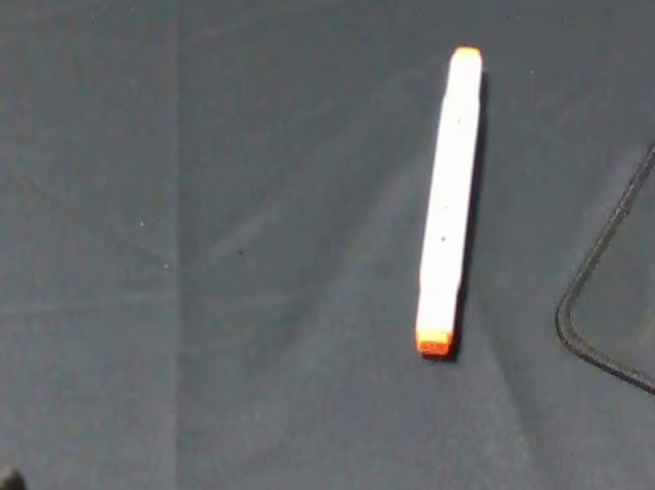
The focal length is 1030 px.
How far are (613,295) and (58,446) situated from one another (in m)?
0.214

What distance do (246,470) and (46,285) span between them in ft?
0.375

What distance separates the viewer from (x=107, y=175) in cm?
44.6

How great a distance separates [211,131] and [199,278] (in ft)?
0.252

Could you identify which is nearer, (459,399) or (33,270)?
(459,399)

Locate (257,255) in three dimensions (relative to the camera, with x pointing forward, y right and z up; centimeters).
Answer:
(41.9, -2.8, -0.4)

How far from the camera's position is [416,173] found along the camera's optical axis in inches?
17.24

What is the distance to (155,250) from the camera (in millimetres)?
423

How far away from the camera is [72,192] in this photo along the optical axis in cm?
44.2

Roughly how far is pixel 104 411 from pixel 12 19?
0.700ft

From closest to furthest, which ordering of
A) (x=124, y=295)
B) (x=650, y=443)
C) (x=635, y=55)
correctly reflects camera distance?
(x=650, y=443), (x=124, y=295), (x=635, y=55)

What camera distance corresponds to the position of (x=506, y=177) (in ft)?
1.423

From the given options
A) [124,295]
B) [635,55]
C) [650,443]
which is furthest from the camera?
[635,55]

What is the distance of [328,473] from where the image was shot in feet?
1.190

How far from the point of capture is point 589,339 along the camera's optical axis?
386 mm

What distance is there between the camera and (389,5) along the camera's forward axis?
495 mm

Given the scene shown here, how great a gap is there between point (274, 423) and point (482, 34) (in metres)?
0.215

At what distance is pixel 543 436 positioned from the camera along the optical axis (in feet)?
1.201

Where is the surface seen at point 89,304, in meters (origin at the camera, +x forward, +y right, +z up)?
(0.410, -0.092, -0.023)

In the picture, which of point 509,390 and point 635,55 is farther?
point 635,55

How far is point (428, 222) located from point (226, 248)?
8.3cm

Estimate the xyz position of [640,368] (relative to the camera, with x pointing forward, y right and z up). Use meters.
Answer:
(0.378, 0.118, -0.047)
